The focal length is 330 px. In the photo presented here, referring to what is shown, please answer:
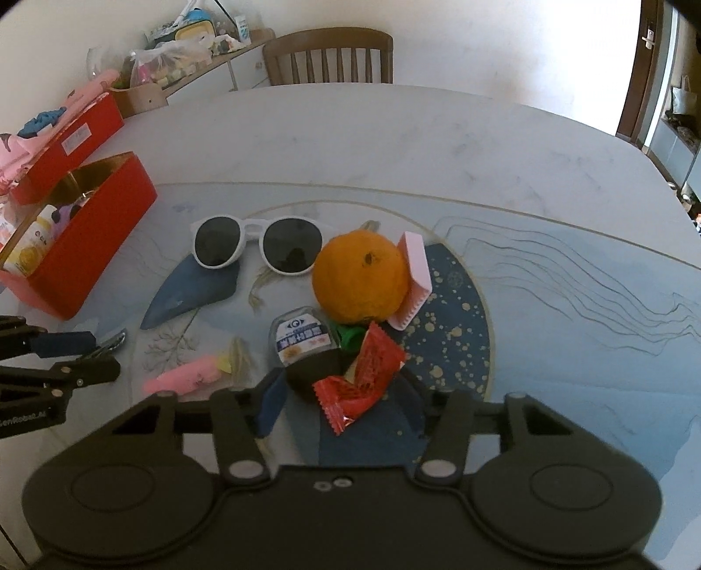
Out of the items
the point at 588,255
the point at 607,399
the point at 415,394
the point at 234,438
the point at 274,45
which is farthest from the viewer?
the point at 274,45

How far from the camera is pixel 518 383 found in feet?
0.535

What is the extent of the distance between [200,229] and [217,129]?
0.882 feet

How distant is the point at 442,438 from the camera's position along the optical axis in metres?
0.069

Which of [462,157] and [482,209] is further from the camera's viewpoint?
[462,157]

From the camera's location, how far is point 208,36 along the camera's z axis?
0.689 meters

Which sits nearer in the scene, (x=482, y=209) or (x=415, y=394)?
(x=415, y=394)

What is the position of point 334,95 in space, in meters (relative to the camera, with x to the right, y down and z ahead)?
(-0.016, -0.307, 0.421)

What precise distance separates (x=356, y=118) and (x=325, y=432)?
0.358 m

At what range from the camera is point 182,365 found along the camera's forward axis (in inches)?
6.99

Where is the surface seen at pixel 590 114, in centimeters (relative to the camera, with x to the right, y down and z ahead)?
(86.9, -65.7, 76.6)

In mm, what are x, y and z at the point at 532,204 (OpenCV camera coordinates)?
(166, -85, 246)

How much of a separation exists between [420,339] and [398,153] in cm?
20.7

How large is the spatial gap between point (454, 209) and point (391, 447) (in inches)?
7.40

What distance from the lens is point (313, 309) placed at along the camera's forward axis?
0.202 metres

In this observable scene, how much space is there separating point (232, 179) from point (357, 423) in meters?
0.273

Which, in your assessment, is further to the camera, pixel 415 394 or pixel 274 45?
pixel 274 45

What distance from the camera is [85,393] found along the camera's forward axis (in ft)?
0.602

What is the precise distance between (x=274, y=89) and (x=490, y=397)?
56.7 cm

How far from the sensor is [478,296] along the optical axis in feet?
0.652

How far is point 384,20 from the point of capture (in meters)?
0.760

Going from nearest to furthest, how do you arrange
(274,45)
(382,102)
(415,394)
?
(415,394) → (382,102) → (274,45)

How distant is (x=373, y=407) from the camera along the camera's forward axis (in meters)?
0.166
